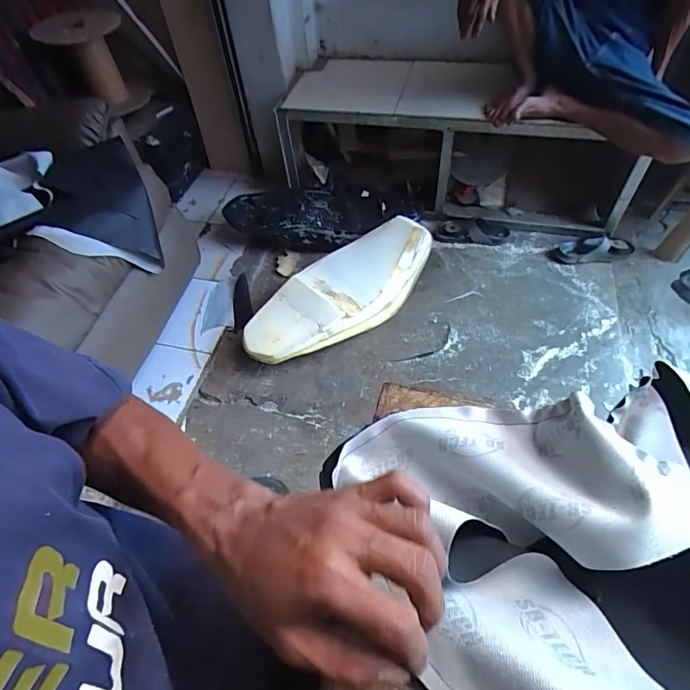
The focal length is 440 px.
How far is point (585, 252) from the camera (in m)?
1.496
